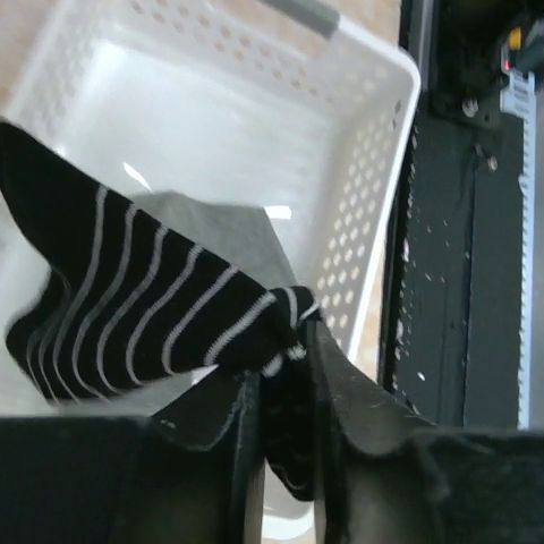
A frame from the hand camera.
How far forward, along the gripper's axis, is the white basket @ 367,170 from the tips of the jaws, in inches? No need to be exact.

7 inches.

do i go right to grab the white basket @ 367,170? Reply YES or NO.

YES.

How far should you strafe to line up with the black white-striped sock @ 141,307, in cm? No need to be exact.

Left: 4 centimeters.

